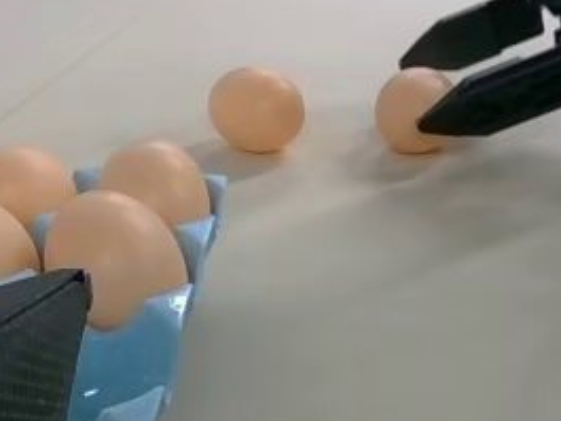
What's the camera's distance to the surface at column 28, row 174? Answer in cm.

approximately 29 cm

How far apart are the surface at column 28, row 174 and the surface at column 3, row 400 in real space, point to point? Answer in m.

approximately 0.23 m

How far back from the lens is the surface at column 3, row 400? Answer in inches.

approximately 3 in

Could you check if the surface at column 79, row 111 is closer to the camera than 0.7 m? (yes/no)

yes

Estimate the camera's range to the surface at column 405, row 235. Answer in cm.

approximately 34 cm

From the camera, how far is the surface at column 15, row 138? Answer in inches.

approximately 18 in

